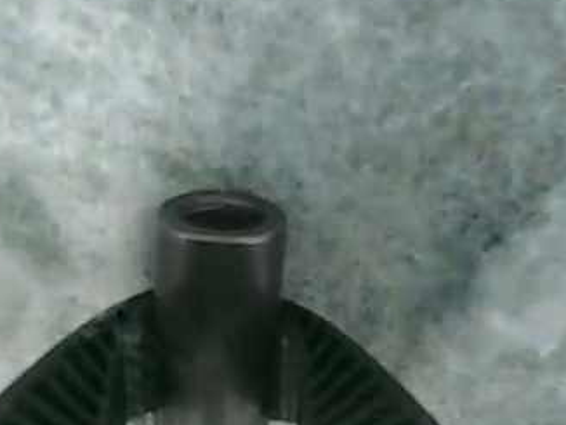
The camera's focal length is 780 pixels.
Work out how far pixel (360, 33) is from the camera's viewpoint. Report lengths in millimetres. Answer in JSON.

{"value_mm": 107}

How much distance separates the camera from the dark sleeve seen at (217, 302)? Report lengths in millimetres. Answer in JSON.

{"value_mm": 104}

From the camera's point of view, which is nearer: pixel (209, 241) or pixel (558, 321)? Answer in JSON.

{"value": "pixel (209, 241)"}

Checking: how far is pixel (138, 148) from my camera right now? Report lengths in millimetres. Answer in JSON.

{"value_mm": 113}

